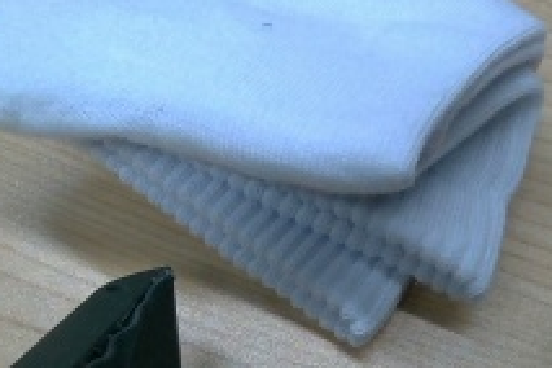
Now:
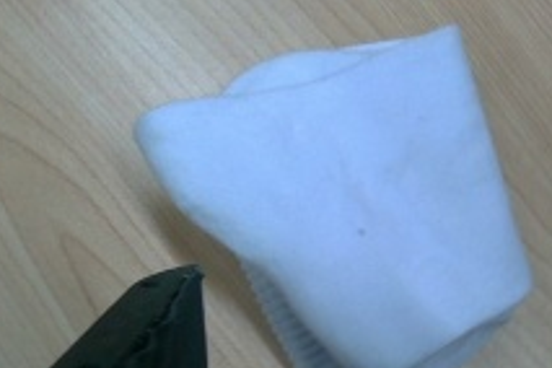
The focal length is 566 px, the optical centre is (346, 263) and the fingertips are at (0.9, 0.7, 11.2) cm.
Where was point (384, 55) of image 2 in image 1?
out of view
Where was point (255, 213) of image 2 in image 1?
[106, 65]
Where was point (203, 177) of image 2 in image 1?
[12, 58]
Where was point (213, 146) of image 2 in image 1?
[20, 26]
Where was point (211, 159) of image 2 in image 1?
[21, 38]
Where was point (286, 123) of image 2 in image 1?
out of view
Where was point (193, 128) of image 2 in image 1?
out of view
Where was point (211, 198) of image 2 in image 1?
[33, 75]
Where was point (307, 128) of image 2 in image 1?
out of view
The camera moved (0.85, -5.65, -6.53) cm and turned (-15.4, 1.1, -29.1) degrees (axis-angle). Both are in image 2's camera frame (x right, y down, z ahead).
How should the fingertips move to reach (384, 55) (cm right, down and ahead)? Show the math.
Match in image 1: out of view, so can't triangulate
Estimated depth ≈ 16.3 cm
Right of the camera = (x - centre x) * depth / focal length = (384 - 346) * 16.3 / 566 = 1.1 cm
Down from the camera = (y - centre y) * depth / focal length = (55 - 263) * 16.3 / 566 = -6.0 cm
From the fingertips = (right, down, depth) - fingertips = (1.1, -6.0, 16.3) - (0.9, 0.7, 11.2) = (0.2, -6.7, 5.1) cm
If I closed now, would that point be between the fingertips? no
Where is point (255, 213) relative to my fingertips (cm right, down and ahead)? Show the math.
Match in image 1: (106, 65)
Lens distortion: small
Without the rotation = (106, 65) rotated by (15.4, -1.1, 29.1) degrees = (243, -245)
Disparity in y = -245 - 213 = -458 px
Pixels from centre = -245 - 263 = -508 px
Depth = (focal length * move down - pixels from centre * move ahead) / disparity = (566 * (-5.65) - (-508) * (-6.53)) / (-458) = (-3197.9 - 3317.24) / (-458) = -6515.14 / (-458) = 14.2 cm
Right of the camera = (x - centre x) * depth / focal length = (255 - 346) * 14.2 / 566 = -2.3 cm
Down from the camera = (y - centre y) * depth / focal length = (213 - 263) * 14.2 / 566 = -1.3 cm
From the fingertips = (right, down, depth) - fingertips = (-2.3, -1.3, 14.2) - (0.9, 0.7, 11.2) = (-3.2, -2.0, 3.0) cm
If I closed now, would that point be between the fingertips? no
